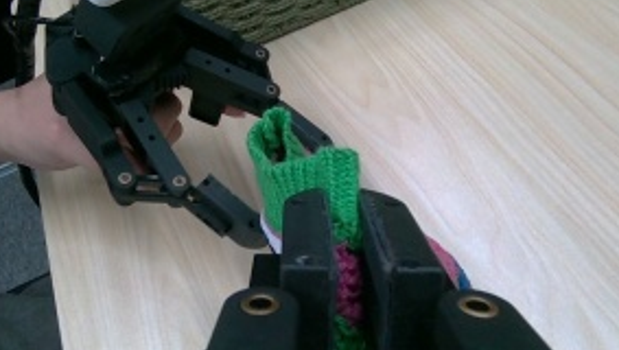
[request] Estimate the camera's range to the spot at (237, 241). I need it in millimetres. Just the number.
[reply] 219
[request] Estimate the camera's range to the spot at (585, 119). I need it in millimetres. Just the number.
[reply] 304
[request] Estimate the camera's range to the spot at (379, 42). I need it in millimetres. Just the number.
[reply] 372
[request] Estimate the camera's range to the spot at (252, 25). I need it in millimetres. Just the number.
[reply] 375
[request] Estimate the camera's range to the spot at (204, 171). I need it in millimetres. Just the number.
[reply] 326
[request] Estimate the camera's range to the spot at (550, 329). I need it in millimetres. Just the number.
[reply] 236
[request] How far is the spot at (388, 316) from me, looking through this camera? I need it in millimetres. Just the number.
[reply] 74
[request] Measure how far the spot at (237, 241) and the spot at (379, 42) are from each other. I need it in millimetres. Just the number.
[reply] 220
